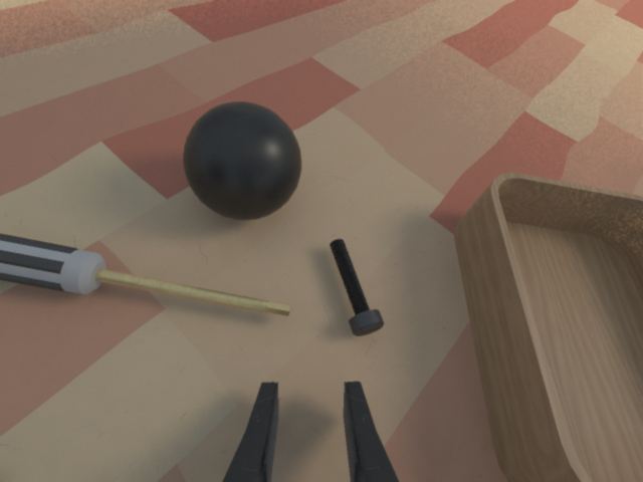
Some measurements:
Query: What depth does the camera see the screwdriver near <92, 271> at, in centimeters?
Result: approx. 14.6 cm
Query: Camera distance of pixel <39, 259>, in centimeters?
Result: approx. 14.0 cm
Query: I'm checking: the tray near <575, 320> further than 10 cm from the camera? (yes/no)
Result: yes
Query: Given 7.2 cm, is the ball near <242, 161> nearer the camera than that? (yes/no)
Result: no
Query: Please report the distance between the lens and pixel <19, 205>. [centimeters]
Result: approx. 17.2 cm
